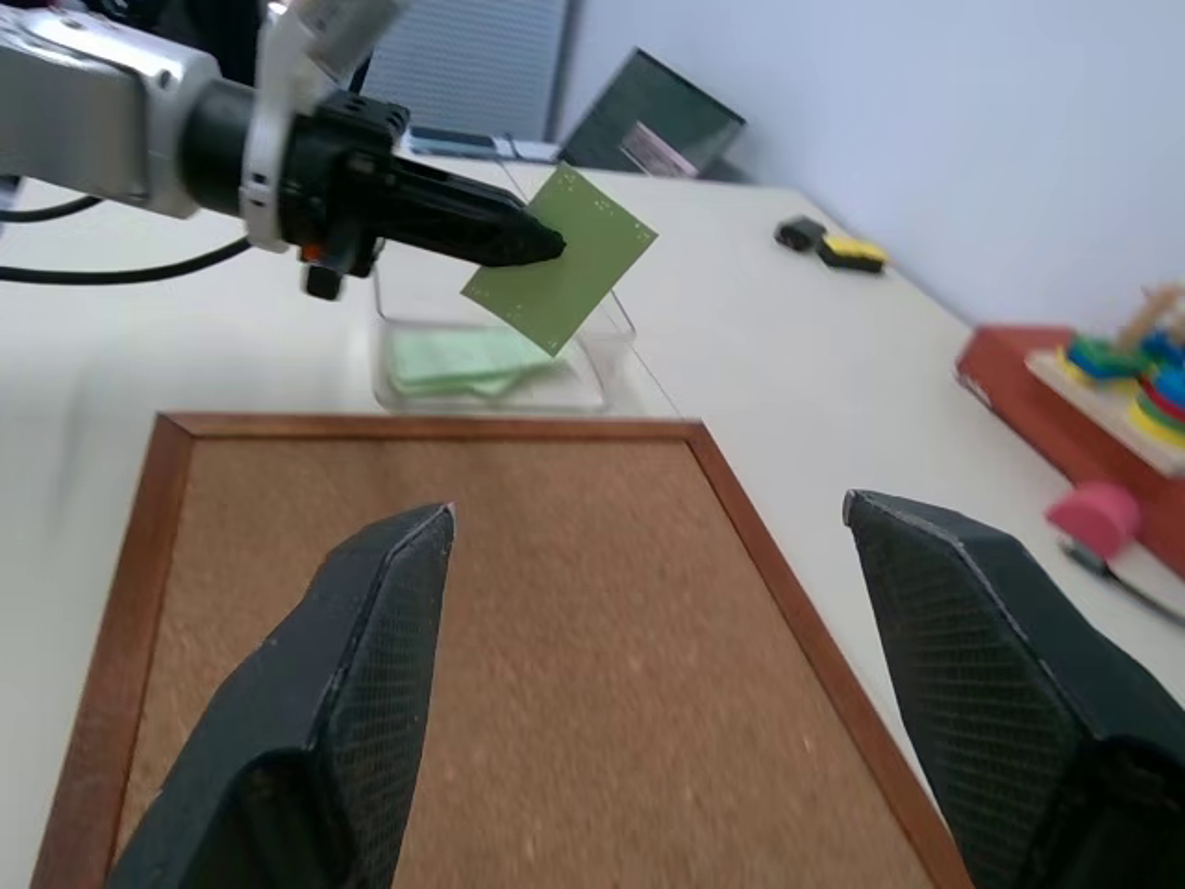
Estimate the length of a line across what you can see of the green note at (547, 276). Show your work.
Actual size ≈ 7.5 cm
Edge pixels: (510, 325), (609, 198)
Apparent size = sqrt((609 - 510)^2 + (325 - 198)^2) = 161 px
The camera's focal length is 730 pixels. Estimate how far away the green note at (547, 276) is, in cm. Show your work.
Distance = focal length * actual size / apparent size = 730 * 7.5 / 161 = 34.0 cm
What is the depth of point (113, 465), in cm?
33.4
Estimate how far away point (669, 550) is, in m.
0.356
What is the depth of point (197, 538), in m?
0.299
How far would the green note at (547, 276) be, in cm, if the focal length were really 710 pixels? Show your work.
Distance = focal length * actual size / apparent size = 710 * 7.5 / 161 = 33.1 cm
